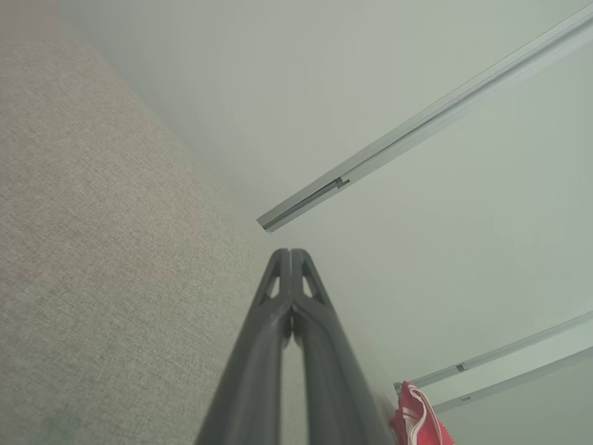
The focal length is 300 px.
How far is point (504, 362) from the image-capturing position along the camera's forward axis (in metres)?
1.074

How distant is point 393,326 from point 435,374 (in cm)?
32.8

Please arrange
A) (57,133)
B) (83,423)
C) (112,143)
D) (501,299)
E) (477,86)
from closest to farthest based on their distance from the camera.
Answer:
(83,423) → (57,133) → (112,143) → (477,86) → (501,299)

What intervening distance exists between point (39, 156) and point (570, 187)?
1111 mm

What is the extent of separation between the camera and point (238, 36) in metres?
0.597

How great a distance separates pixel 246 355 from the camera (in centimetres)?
6.5

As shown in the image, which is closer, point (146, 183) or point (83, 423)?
point (83, 423)

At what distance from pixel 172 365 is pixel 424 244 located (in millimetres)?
837

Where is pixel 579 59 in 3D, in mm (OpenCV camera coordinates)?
(634, -366, 648)

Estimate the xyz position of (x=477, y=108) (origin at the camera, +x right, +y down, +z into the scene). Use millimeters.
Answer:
(423, -267, 700)

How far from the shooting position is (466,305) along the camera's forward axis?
1026 millimetres

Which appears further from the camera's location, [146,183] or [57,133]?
[146,183]

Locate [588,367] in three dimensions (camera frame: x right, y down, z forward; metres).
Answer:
(1.024, 0.506, 0.972)

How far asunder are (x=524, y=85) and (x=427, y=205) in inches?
13.56

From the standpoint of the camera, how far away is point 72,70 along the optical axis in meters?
0.270

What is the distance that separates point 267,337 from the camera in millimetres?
70

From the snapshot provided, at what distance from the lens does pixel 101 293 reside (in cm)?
17.9

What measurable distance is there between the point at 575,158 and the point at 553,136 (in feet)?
0.344

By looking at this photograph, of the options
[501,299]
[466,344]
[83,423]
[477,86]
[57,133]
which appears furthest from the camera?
[466,344]

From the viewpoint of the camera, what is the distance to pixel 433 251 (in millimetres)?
902

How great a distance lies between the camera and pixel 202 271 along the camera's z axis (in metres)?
0.266

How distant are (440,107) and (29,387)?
79.7cm
